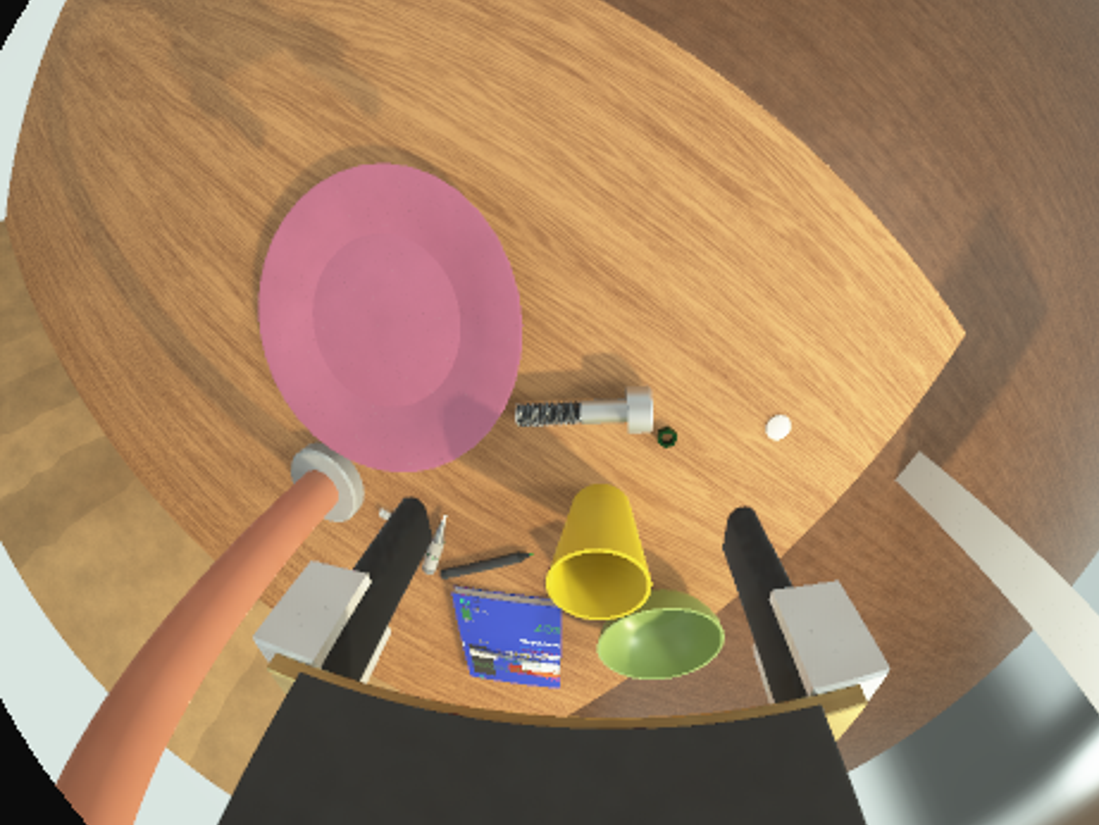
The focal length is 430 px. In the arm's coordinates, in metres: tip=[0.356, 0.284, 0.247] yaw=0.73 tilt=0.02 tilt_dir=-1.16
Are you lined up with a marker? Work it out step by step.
Marker: pixel (482, 566)
Spot straight below the gripper: (595, 360)
Offset right in the image ~ -0.117 m
Offset up in the image ~ -0.220 m
Image right, in the arm's axes = (cos(yaw), sin(yaw)) = (cos(0.73), sin(0.73)) = (0.745, 0.667)
Image up, in the arm's axes = (-sin(yaw), cos(yaw)) = (-0.667, 0.745)
Move = offset right * image right + offset up * image up = -0.117 * (0.745, 0.667) + (-0.220) * (-0.667, 0.745) = (0.060, -0.242) m
New position = tip + move = (0.356, 0.284) + (0.060, -0.242) = (0.416, 0.042) m
Distance to move = sqrt(0.060**2 + (-0.242)**2) = 0.249 m
Lined up (within 0.02 m)? 0.249 >= 0.02, so no
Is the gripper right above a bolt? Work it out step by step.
Bolt: pixel (594, 411)
Spot straight below the gripper: (595, 360)
Offset right in the image ~ 0.001 m
Offset up in the image ~ -0.033 m
Image right, in the arm's axes = (cos(yaw), sin(yaw)) = (cos(0.73), sin(0.73)) = (0.745, 0.667)
Image up, in the arm's axes = (-sin(yaw), cos(yaw)) = (-0.667, 0.745)
Move = offset right * image right + offset up * image up = 0.001 * (0.745, 0.667) + (-0.033) * (-0.667, 0.745) = (0.023, -0.024) m
New position = tip + move = (0.356, 0.284) + (0.023, -0.024) = (0.379, 0.260) m
Distance to move = sqrt(0.023**2 + (-0.024)**2) = 0.033 m
Lined up (within 0.02 m)? 0.033 >= 0.02, so no
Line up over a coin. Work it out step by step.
Coin: pixel (778, 427)
Spot straight below the gripper: (595, 360)
Offset right in the image ~ 0.165 m
Offset up in the image ~ -0.058 m
Image right, in the arm's axes = (cos(yaw), sin(yaw)) = (cos(0.73), sin(0.73)) = (0.745, 0.667)
Image up, in the arm's axes = (-sin(yaw), cos(yaw)) = (-0.667, 0.745)
Move = offset right * image right + offset up * image up = 0.165 * (0.745, 0.667) + (-0.058) * (-0.667, 0.745) = (0.162, 0.067) m
New position = tip + move = (0.356, 0.284) + (0.162, 0.067) = (0.518, 0.351) m
Distance to move = sqrt(0.162**2 + 0.067**2) = 0.175 m
Lined up to begin with (within 0.02 m)? 0.175 >= 0.02, so no
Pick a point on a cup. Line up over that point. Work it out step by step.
Cup: pixel (599, 573)
Spot straight below the gripper: (595, 360)
Offset right in the image ~ 0.006 m
Offset up in the image ~ -0.175 m
Image right, in the arm's axes = (cos(yaw), sin(yaw)) = (cos(0.73), sin(0.73)) = (0.745, 0.667)
Image up, in the arm's axes = (-sin(yaw), cos(yaw)) = (-0.667, 0.745)
Move = offset right * image right + offset up * image up = 0.006 * (0.745, 0.667) + (-0.175) * (-0.667, 0.745) = (0.121, -0.126) m
New position = tip + move = (0.356, 0.284) + (0.121, -0.126) = (0.477, 0.158) m
Distance to move = sqrt(0.121**2 + (-0.126)**2) = 0.175 m
Lined up to begin with (within 0.02 m)? 0.175 >= 0.02, so no
